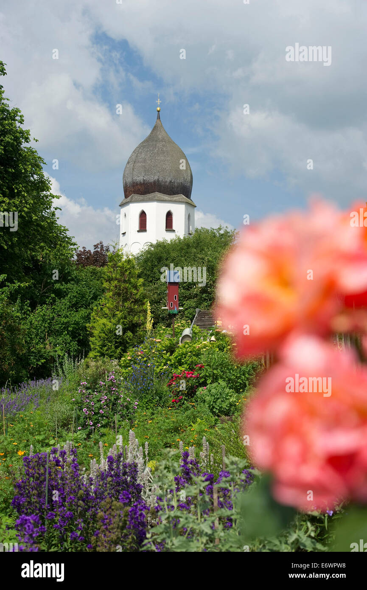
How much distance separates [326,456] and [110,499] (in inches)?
103

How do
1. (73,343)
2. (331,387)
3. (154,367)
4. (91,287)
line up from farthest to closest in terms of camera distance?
(91,287)
(73,343)
(154,367)
(331,387)

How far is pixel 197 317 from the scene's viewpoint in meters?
16.3

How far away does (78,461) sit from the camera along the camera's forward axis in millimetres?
5137

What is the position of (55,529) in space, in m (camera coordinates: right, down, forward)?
(-0.88, 1.61, 2.94)

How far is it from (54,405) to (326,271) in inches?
301

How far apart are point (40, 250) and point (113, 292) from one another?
454 centimetres

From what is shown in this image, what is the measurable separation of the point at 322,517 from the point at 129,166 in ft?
136

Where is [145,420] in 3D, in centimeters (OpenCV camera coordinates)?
(-60, 196, 675)

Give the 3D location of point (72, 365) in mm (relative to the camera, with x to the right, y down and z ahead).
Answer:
(-2968, 1882, 11508)

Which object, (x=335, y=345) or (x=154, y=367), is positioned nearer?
(x=335, y=345)

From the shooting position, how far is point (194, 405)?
302 inches

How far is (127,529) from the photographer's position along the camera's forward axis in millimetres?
2416

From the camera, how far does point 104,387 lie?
7.65 m

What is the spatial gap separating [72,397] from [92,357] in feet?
17.3

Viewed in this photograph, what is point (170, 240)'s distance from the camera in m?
32.2

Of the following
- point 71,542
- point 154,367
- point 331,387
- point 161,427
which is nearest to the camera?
point 331,387

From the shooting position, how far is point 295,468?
336mm

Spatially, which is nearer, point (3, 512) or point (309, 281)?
point (309, 281)

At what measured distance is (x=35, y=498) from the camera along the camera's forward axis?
2.92 m

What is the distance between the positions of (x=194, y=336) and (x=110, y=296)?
4669 millimetres

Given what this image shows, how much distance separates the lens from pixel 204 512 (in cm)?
237

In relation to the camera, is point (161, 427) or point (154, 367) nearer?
point (161, 427)
